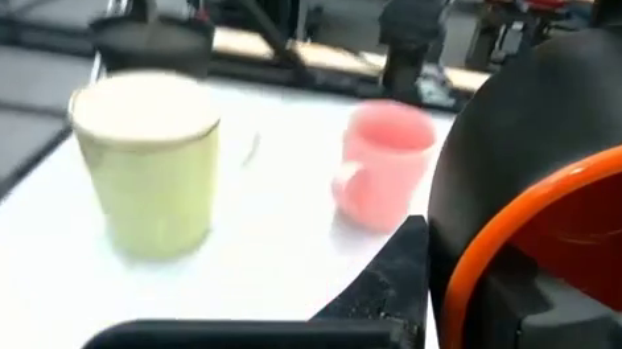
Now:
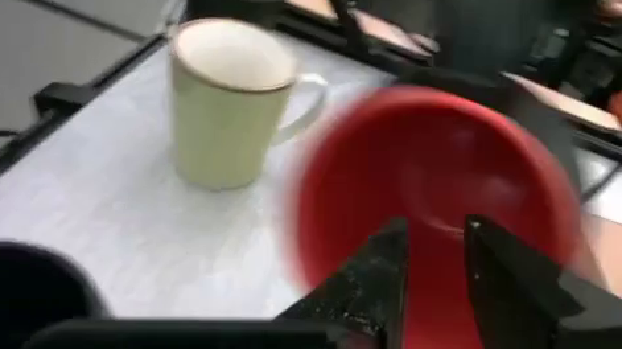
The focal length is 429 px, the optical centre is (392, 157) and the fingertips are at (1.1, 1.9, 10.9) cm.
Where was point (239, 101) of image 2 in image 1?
[162, 156]
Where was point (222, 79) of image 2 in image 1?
[136, 138]
